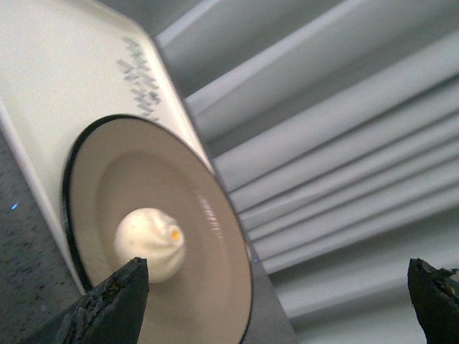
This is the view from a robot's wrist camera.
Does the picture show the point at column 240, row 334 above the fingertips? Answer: No.
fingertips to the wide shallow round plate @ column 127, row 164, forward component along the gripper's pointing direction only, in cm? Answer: 17.6 centimeters.
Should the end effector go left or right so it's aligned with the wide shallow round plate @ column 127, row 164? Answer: Left.
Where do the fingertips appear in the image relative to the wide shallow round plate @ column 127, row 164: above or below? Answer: Below.
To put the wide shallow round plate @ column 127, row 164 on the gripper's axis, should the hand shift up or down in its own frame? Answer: Down.
